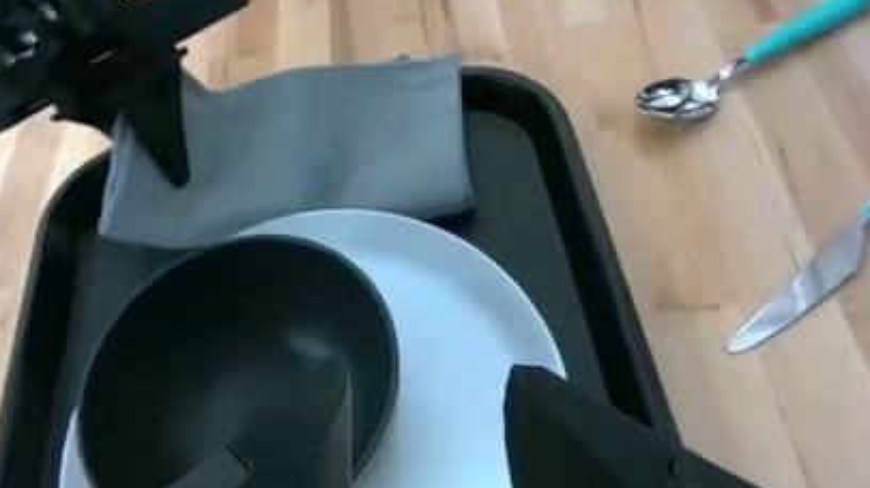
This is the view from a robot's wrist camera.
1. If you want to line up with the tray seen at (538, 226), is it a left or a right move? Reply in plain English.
Horizontally, the tray seen at (538, 226) is offset from the gripper to the right.
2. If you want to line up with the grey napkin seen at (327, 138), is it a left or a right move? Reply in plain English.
Horizontally, the grey napkin seen at (327, 138) is offset from the gripper to the left.
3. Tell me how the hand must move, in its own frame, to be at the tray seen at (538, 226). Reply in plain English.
Using the gripper's own axes, the move from the fingertips to the tray seen at (538, 226) is 9.1 centimetres to the right, 6.2 centimetres down and 29.7 centimetres forward.
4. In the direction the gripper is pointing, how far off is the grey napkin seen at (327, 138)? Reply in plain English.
The approach depth from the fingertips to the grey napkin seen at (327, 138) is about 36.5 centimetres.
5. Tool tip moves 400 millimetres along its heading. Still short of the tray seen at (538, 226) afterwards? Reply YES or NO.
NO
